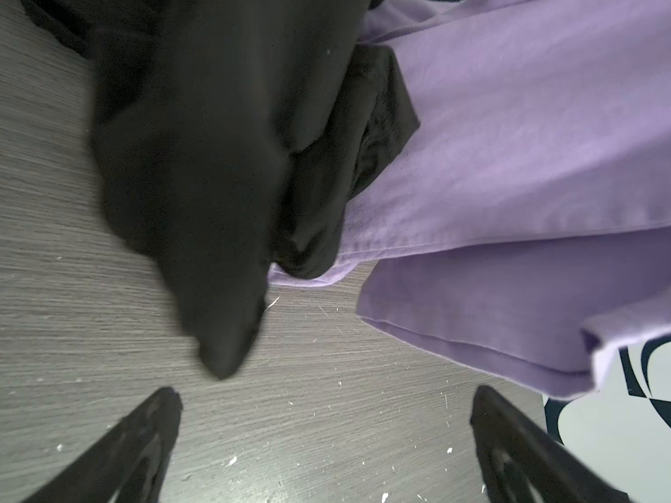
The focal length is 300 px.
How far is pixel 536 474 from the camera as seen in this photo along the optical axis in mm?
76

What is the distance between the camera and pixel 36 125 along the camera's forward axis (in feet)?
0.605

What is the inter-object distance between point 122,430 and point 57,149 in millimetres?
213

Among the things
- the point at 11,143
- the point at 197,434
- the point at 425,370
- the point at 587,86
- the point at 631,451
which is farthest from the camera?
the point at 631,451

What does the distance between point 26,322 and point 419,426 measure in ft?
1.345

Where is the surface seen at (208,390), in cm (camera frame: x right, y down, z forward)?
(-10.0, 10.2, 23.8)

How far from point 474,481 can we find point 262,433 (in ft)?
1.219

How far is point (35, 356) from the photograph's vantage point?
17.4cm

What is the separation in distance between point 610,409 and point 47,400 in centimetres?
91.5

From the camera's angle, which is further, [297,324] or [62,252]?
[297,324]

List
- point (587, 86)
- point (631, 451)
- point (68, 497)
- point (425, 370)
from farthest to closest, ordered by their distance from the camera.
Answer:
point (631, 451) > point (425, 370) > point (587, 86) > point (68, 497)

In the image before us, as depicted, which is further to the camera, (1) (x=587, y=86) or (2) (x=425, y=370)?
(2) (x=425, y=370)

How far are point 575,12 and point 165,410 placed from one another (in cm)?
22.6

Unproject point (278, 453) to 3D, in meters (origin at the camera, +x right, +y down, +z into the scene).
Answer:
(-0.050, 0.165, 0.270)

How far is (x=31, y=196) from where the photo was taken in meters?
0.180

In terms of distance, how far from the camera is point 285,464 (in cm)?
27.4

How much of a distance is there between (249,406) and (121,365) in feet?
0.344

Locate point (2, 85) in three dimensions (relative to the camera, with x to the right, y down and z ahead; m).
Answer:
(-0.213, -0.099, 0.176)

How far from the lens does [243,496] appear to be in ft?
0.806

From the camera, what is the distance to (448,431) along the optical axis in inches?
17.46

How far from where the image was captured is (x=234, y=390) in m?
0.251

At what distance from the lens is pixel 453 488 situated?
431 mm
